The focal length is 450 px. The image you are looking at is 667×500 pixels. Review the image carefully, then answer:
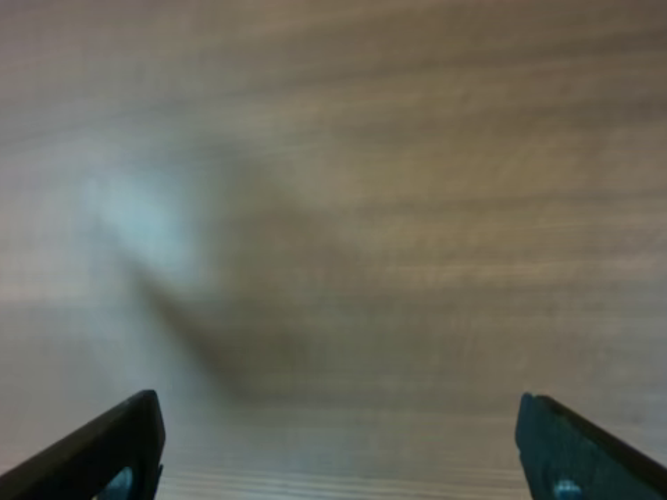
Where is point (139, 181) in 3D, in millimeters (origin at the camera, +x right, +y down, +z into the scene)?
(-157, -56, 372)

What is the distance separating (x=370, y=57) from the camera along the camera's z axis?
13.15 inches

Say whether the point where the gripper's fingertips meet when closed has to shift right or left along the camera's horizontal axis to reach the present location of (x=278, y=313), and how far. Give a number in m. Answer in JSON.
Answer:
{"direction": "left", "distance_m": 0.042}

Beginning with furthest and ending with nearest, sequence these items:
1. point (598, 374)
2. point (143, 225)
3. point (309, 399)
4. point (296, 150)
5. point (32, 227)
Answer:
point (32, 227)
point (143, 225)
point (296, 150)
point (309, 399)
point (598, 374)

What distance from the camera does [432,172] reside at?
0.311 meters

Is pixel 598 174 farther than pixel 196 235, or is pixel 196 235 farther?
pixel 196 235

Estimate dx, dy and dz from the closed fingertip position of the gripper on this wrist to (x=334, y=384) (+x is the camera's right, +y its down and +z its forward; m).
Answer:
(-0.003, 0.057, 0.214)

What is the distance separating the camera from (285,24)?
1.169 feet

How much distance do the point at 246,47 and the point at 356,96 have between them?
104mm

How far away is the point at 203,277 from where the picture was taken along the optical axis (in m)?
0.345

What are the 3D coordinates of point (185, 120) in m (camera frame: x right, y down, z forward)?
(-0.119, -0.105, 0.368)

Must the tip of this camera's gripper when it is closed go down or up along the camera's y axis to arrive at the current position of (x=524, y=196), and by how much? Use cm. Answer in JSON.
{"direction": "up", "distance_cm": 7.0}

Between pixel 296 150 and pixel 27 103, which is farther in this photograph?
pixel 27 103

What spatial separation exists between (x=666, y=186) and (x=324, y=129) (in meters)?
0.229

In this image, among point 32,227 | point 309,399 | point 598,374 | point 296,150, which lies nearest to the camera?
point 598,374

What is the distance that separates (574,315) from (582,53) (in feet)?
0.577

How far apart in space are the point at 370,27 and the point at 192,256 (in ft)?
0.723

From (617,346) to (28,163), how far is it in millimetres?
483

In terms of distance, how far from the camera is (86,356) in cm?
36.2

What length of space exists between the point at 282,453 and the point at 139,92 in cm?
31.0

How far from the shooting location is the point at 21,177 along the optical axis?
0.404 meters

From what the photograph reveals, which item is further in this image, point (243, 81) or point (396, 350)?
point (243, 81)

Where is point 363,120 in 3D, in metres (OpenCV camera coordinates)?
(0.022, -0.095, 0.329)

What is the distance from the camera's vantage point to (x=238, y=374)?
328 mm

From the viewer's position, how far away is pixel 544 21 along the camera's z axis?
0.304m

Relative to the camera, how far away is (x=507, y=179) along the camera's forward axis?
29.7cm

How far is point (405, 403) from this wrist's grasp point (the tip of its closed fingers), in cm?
21.6
